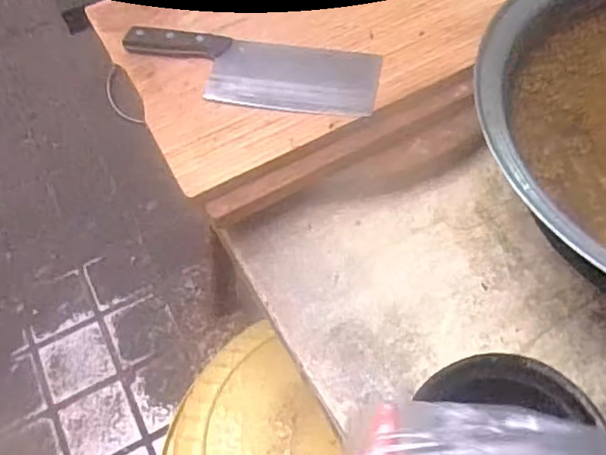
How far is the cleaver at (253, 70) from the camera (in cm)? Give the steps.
Edge pixels: (122, 46), (379, 77)
Real size ≈ 30.2 cm
Size in the image = √((379 − 122)² + (77 − 46)²) = 259 px
Focal length ≈ 610 px
Distance from the camera = focal length × real size ÷ size in the image = 610 × 30.2 ÷ 259 = 71.1 cm
